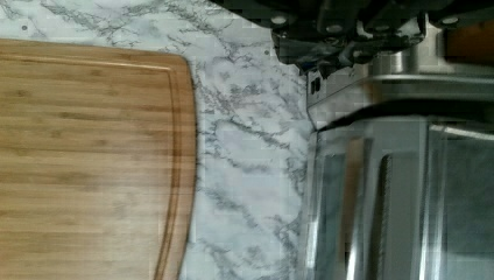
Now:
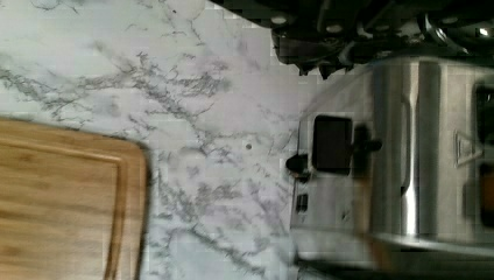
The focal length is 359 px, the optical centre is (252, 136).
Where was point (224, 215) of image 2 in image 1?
[254, 107]
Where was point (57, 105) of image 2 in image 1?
[109, 31]
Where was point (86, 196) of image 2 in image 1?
[148, 98]
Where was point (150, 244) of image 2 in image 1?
[201, 132]
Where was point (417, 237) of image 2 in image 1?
[402, 74]
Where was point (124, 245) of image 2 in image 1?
[183, 132]
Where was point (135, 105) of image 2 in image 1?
[171, 26]
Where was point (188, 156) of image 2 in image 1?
[219, 64]
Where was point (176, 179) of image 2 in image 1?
[212, 83]
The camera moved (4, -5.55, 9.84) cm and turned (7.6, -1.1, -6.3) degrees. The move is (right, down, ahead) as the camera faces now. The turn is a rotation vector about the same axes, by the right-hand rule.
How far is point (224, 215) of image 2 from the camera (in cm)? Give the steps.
In image 1: (254, 107)
Lens distortion: small
Corrected for the turn = (254, 107) rotated by (-7.6, 1.1, 6.3) degrees = (261, 155)
Shift in y = 155 - 215 = -60 px
Pixels from centre = 155 - 136 = 19 px
Depth = (focal length * move down - pixels from centre * move ahead) / shift = (359 * (-5.55) - 19 * 9.84) / (-60) = (-1992.45 - 186.96) / (-60) = -2179.41 / (-60) = 36.3 cm
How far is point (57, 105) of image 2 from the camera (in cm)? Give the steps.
In image 1: (109, 31)
Lens distortion: small
Corrected for the turn = (109, 31) rotated by (-7.6, 1.1, 6.3) degrees = (131, 68)
Shift in x = 131 - 57 = 74 px
Pixels from centre = 131 - 252 = -121 px
Depth = (focal length * move right - pixels from centre * move ahead) / shift = (359 * 4 - (-121) * 9.84) / 74 = (1436 - (-1190.64)) / 74 = 2626.64 / 74 = 35.5 cm
